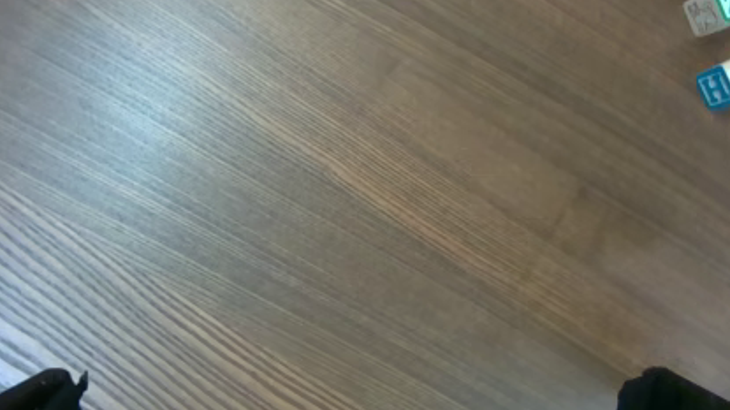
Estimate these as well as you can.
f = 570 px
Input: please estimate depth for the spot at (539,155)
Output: 42.6 centimeters
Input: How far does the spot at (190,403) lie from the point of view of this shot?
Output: 37.4 centimeters
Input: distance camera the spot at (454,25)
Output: 42.6 centimeters
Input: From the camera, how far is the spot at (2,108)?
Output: 37.4 centimeters
